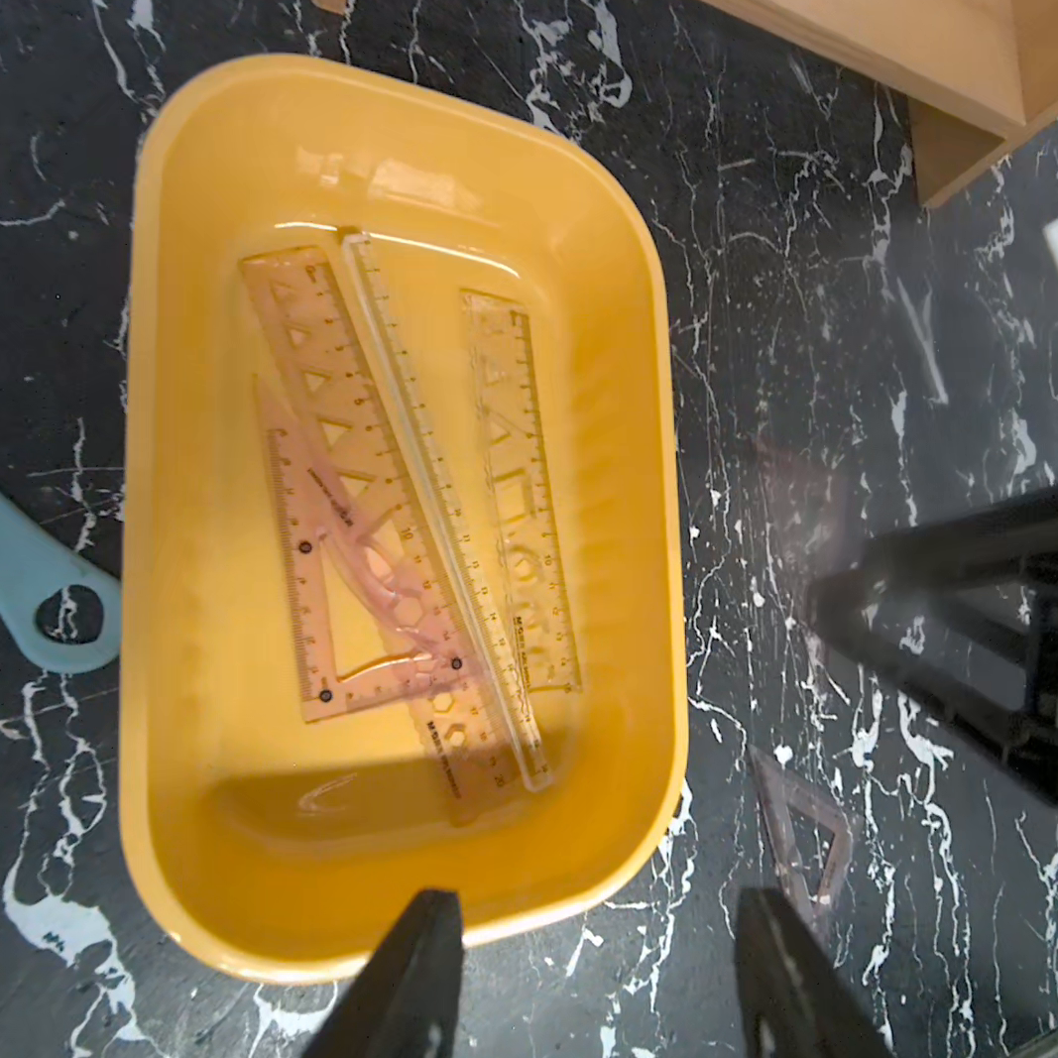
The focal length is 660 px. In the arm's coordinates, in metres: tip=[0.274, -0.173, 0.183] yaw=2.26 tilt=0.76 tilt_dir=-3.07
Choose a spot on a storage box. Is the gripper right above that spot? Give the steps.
Storage box: pixel (158, 481)
Spot straight below the gripper: (379, 755)
Offset right in the picture: about -0.069 m
Offset up in the picture: about 0.077 m
Picture right, in the arm's axes = (cos(yaw), sin(yaw)) = (cos(2.26), sin(2.26)) = (-0.636, 0.772)
Picture up, in the arm's axes = (-sin(yaw), cos(yaw)) = (-0.772, -0.636)
Move = offset right * picture right + offset up * picture up = -0.069 * (-0.636, 0.772) + 0.077 * (-0.772, -0.636) = (-0.016, -0.102) m
New position = tip + move = (0.274, -0.173) + (-0.016, -0.102) = (0.258, -0.275) m
Distance to move = sqrt((-0.016)^2 + (-0.102)^2) = 0.103 m
Lined up (within 0.02 m)? 0.103 >= 0.02, so no
